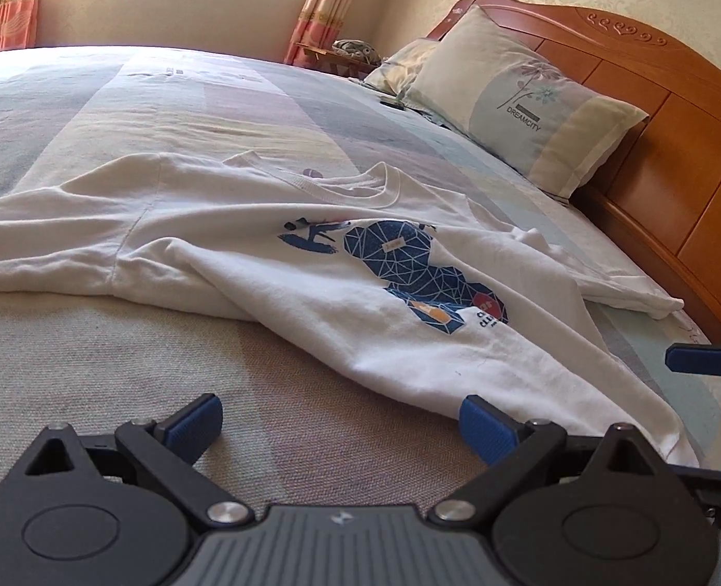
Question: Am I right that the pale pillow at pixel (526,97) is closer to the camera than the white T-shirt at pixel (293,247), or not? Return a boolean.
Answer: false

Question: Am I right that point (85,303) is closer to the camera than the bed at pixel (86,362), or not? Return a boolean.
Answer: false

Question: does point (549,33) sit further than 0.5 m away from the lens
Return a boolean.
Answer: true

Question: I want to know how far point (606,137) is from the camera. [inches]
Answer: about 28.6 in

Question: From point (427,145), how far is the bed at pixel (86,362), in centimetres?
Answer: about 68.6 cm

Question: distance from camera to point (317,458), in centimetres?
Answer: about 15.0 cm

